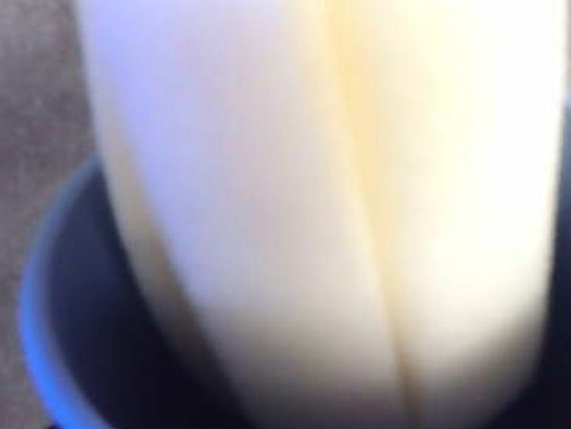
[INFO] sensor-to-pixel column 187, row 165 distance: 7.8 cm
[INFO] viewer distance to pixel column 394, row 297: 8.4 cm
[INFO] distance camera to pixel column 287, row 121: 7.3 cm
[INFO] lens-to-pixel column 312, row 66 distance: 7.1 cm
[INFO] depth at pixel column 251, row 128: 7.4 cm
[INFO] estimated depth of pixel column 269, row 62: 7.1 cm
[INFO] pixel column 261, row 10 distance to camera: 6.9 cm
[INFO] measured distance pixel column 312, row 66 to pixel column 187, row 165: 1.7 cm
